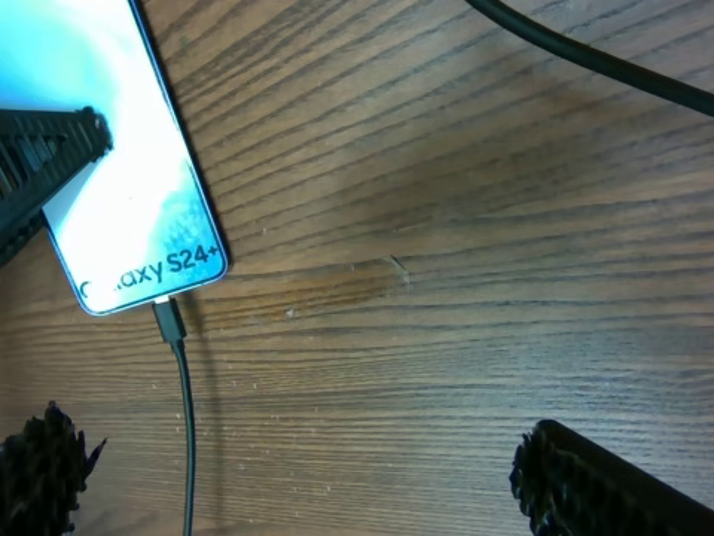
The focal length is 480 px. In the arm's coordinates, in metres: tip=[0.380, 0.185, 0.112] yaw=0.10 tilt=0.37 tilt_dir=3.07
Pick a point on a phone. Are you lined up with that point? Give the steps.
Phone: at (61, 51)
Going straight down, the gripper lands at: (418, 253)
Offset right in the picture ≈ -0.165 m
Offset up in the picture ≈ 0.080 m
Picture right, in the arm's axes = (cos(yaw), sin(yaw)) = (cos(0.10), sin(0.10)) = (0.995, 0.100)
Picture up, in the arm's axes = (-sin(yaw), cos(yaw)) = (-0.100, 0.995)
Move = offset right × picture right + offset up × picture up = -0.165 × (0.995, 0.100) + 0.080 × (-0.100, 0.995) = (-0.172, 0.063) m
New position = tip + move = (0.380, 0.185) + (-0.172, 0.063) = (0.208, 0.248) m
Distance to move = √((-0.172)² + 0.063²) = 0.183 m
Lined up (within 0.02 m)? 0.183 ≥ 0.02, so no
